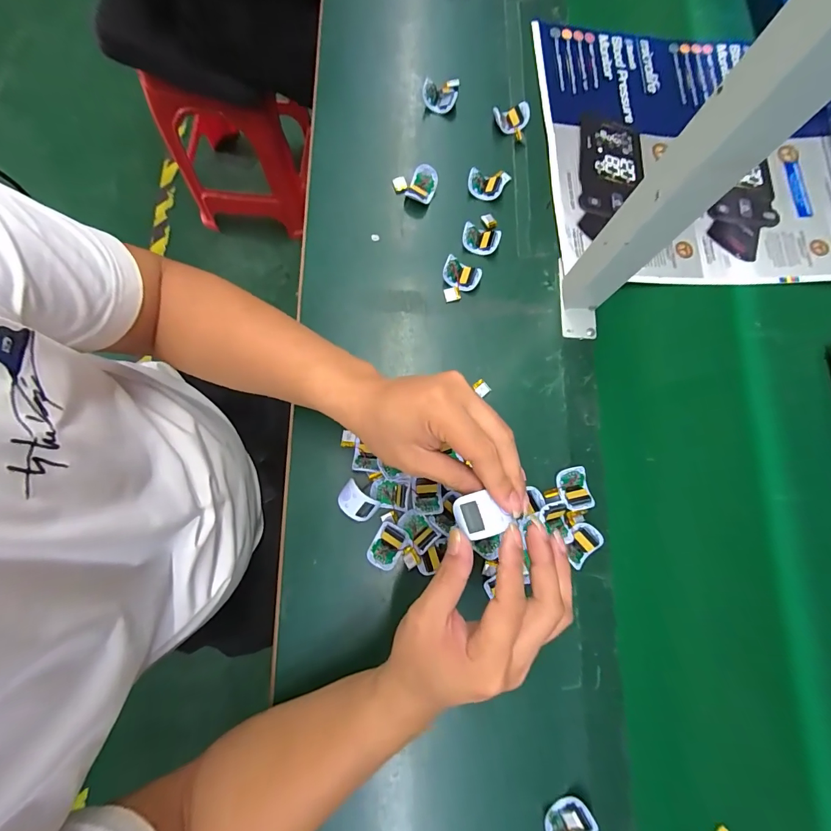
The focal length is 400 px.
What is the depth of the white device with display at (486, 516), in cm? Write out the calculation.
Edges: (460, 496), (499, 535)
True size ≈ 3.7 cm
Size in the image = √((499 - 460)² + (535 - 496)²) = 55 px
Distance from the camera = focal length × true size / size in the image = 400 × 3.7 / 55 = 26.9 cm
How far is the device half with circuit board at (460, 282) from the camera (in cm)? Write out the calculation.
Edges: (451, 254), (451, 302)
True size ≈ 5.5 cm
Size in the image = 302 - 254 = 48 px
Distance from the camera = focal length × true size / size in the image = 400 × 5.5 / 48 = 45.8 cm
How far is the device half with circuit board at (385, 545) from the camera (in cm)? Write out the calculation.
Edges: (398, 526), (375, 567)
True size ≈ 4.7 cm
Size in the image = √((398 - 375)² + (567 - 526)²) = 47 px
Distance from the camera = focal length × true size / size in the image = 400 × 4.7 / 47 = 40.0 cm
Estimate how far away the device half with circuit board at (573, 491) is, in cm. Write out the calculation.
Edges: (568, 467), (581, 511)
True size ≈ 4.7 cm
Size in the image = √((581 - 568)² + (511 - 467)²) = 46 px
Distance from the camera = focal length × true size / size in the image = 400 × 4.7 / 46 = 40.9 cm
